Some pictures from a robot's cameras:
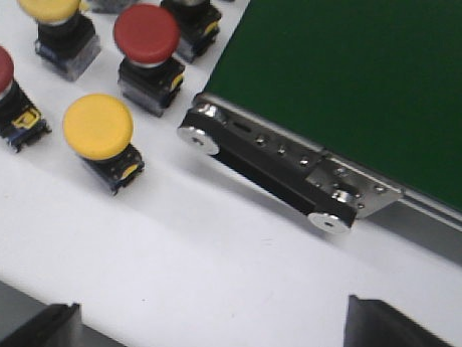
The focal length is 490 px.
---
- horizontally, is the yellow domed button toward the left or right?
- Left.
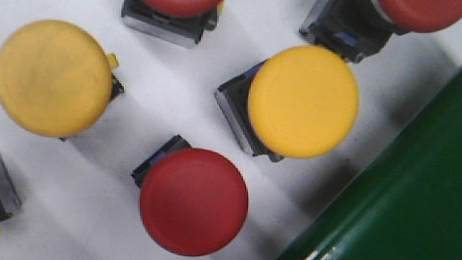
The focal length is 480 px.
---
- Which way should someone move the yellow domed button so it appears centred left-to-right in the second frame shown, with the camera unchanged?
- Left.
